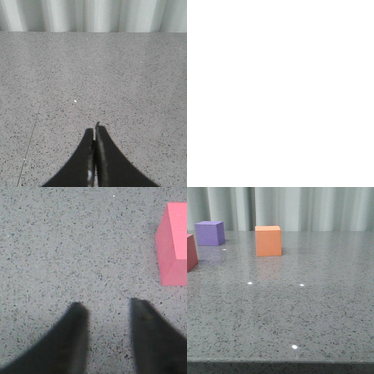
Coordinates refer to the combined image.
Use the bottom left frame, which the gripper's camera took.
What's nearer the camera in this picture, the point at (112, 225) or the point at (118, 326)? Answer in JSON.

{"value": "point at (118, 326)"}

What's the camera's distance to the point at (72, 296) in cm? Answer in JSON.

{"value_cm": 29.2}

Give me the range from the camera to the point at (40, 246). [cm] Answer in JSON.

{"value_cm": 31.4}

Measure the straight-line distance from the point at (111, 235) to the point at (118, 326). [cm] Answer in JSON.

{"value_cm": 10.1}

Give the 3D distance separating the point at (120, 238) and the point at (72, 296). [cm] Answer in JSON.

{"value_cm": 8.4}

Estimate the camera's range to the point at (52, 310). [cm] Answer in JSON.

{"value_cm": 28.6}

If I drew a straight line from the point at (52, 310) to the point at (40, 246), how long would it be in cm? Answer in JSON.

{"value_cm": 7.2}

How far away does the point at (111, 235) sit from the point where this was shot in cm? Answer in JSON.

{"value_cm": 32.1}

